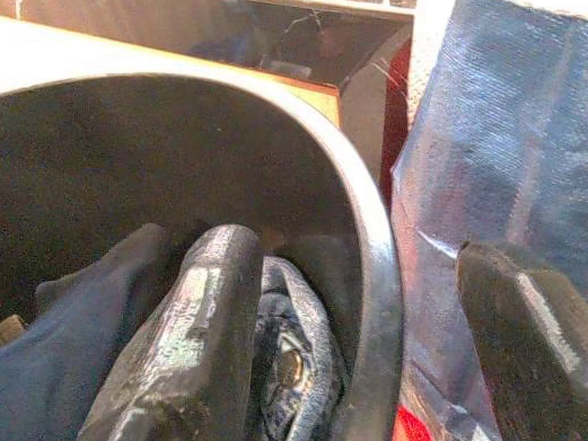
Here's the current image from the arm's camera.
Prompt: From the camera's point of view, is the spot at [189, 328] or the clothes at pixel [59, 327] farther away? Format: JSON
Response: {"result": "clothes at pixel [59, 327]"}

Prompt: From this vantage point, how far off is the spot at [336, 36] (meters)? Format: JSON
Response: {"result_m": 0.451}

Prompt: The spot at [525, 61] is how far from the camera (meters)? Format: JSON
Response: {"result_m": 0.259}

Prompt: Is the separation between the spot at [255, 434] and the camera under 0.1m? Format: JSON
Response: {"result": false}

Prompt: Roughly how far is the spot at [546, 188] from the clothes at pixel [59, 327] in the actual scene (meters)? Format: JSON
Response: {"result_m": 0.288}

Prompt: Now find how far the spot at [525, 61] is from the spot at [515, 358]. I need it in meters. Format: JSON
Response: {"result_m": 0.240}

